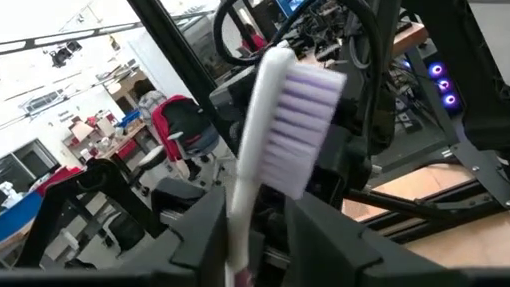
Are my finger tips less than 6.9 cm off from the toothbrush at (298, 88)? Yes
